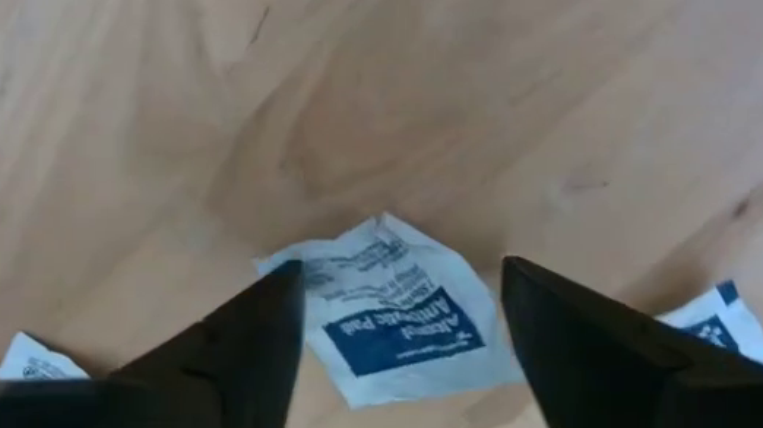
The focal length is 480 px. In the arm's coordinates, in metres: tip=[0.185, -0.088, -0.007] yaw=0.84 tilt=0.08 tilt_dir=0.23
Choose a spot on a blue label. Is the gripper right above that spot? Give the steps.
Blue label: at (388, 311)
Going straight down, the gripper lands at: (400, 274)
Error right in the picture: about -0.003 m
Error up in the picture: about -0.009 m
Picture right, in the arm's axes = (cos(yaw), sin(yaw)) = (cos(0.84), sin(0.84)) = (0.667, 0.745)
Picture up, in the arm's axes = (-sin(yaw), cos(yaw)) = (-0.745, 0.667)
Move = error right * picture right + error up * picture up = -0.003 * (0.667, 0.745) + (-0.009) * (-0.745, 0.667) = (0.005, -0.008) m
Goal = tip + move = (0.185, -0.088) + (0.005, -0.008) = (0.190, -0.096) m
Length of the move = sqrt(0.005^2 + (-0.008)^2) = 0.009 m
Lined up (within 0.02 m)? 0.009 < 0.02, so yes
